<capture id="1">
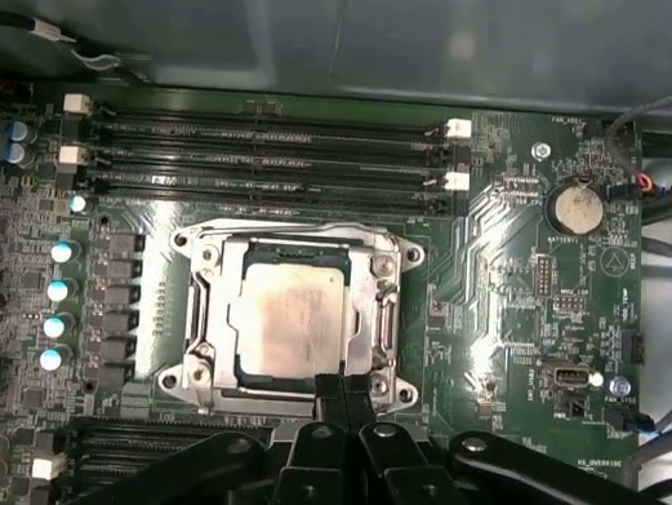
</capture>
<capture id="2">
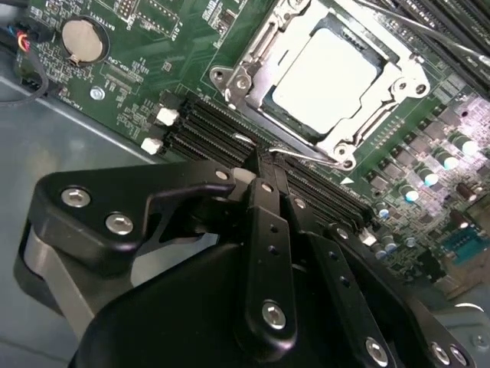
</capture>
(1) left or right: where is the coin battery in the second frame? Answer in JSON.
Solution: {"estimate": "left"}
